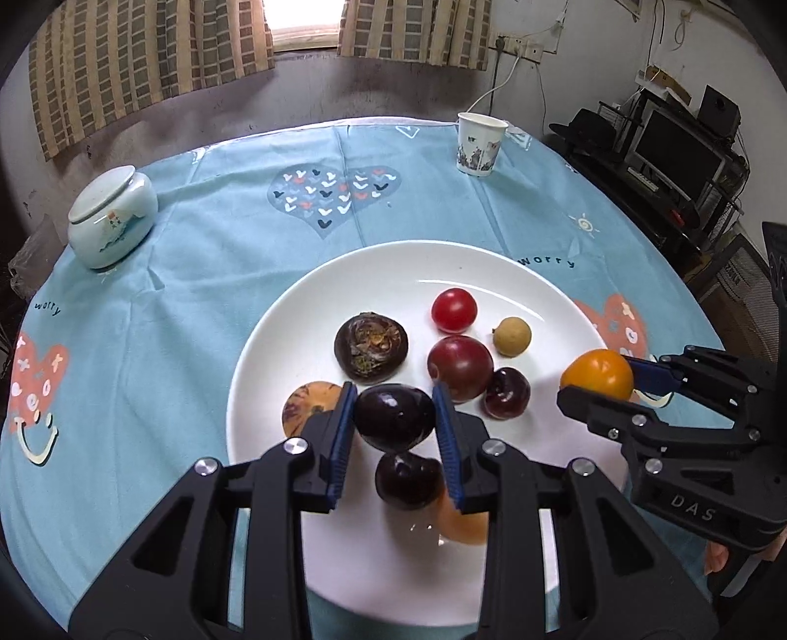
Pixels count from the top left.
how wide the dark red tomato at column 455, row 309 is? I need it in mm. It measures about 31 mm.
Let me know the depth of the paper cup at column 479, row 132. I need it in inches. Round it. 13 in.
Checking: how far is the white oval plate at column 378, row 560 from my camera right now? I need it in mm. About 121 mm from the camera.
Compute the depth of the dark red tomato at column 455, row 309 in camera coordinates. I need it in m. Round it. Somewhere near 0.20 m.
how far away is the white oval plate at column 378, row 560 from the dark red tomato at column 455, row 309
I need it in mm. Roughly 163 mm in a straight line.
